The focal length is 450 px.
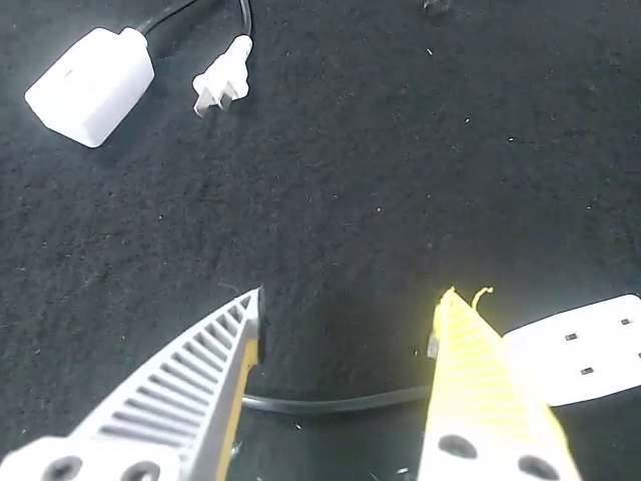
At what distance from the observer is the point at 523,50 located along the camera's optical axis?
0.248m

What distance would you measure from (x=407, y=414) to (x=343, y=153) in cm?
11.4

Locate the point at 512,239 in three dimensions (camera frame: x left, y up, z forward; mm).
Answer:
(-88, -3, 198)

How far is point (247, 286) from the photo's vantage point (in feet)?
0.591

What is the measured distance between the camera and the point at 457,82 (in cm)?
23.5

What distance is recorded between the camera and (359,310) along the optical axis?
0.180 m

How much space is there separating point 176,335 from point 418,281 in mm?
97

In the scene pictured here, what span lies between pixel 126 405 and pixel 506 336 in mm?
140

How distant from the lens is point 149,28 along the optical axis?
0.220 m

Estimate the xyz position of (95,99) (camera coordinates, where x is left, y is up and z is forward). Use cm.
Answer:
(8.7, 5.5, 18.8)

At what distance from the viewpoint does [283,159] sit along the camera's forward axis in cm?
20.7

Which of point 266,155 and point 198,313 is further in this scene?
point 266,155

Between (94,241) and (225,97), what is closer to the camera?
(94,241)

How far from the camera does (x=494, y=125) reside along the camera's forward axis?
224mm

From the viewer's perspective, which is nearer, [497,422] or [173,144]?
[497,422]

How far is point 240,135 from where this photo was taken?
0.211 m

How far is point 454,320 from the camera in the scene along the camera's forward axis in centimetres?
10.4

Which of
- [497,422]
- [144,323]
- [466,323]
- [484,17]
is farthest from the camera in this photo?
[484,17]

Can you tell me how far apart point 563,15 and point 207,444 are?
29.3 centimetres

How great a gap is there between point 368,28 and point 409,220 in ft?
0.383

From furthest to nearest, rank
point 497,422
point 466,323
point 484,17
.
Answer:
1. point 484,17
2. point 466,323
3. point 497,422

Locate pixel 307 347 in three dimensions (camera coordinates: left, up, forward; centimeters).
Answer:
(0.0, -4.3, 17.2)

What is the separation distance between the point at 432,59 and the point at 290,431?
19.3 centimetres
